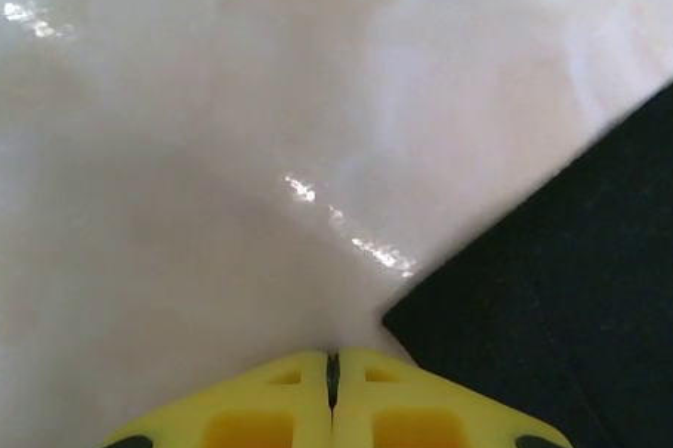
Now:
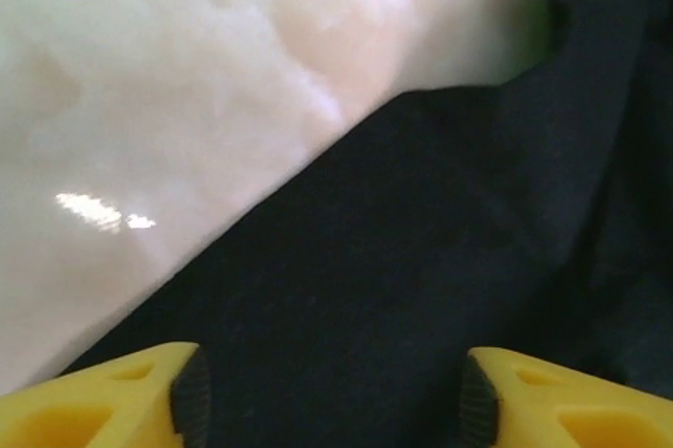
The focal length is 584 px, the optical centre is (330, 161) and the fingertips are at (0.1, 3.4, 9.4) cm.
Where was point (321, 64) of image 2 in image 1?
out of view
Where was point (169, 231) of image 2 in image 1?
[602, 82]
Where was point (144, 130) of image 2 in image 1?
out of view
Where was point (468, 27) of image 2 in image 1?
out of view
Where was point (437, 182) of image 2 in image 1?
out of view
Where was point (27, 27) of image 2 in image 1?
out of view
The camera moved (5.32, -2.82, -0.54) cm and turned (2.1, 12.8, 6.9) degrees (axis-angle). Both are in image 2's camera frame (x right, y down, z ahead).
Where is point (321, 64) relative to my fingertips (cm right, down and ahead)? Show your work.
In image 1: out of view, so can't triangulate
Depth by eye ~ 12.8 cm
Right of the camera = (x - centre x) * depth / focal length = (321 - 330) * 12.8 / 584 = -0.2 cm
Down from the camera = (y - centre y) * depth / focal length = (64 - 161) * 12.8 / 584 = -2.1 cm
Offset = (right, down, depth) - fingertips = (-0.2, -2.1, 12.8) - (0.1, 3.4, 9.4) = (-0.3, -5.5, 3.4) cm
Between the fingers? no
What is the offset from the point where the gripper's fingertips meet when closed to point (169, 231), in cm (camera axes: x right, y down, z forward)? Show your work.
In image 1: (602, 82)
Lens distortion: small
Corrected for the turn = (602, 82) rotated by (-2.1, -12.8, -6.9) degrees = (446, 86)
Parallax in x = 446 - 169 = 277 px
Pixels from centre = 446 - 330 = 116 px
Depth = (focal length * move right - pixels from centre * move ahead) / parallax = (584 * 5.32 - 116 * (-0.54)) / 277 = (3106.88 - (-62.64)) / 277 = 3169.52 / 277 = 11.4 cm
Right of the camera = (x - centre x) * depth / focal length = (169 - 330) * 11.4 / 584 = -3.1 cm
Down from the camera = (y - centre y) * depth / focal length = (231 - 161) * 11.4 / 584 = 1.4 cm
Offset = (right, down, depth) - fingertips = (-3.1, 1.4, 11.4) - (0.1, 3.4, 9.4) = (-3.2, -2.0, 2.0) cm
Between the fingers? no
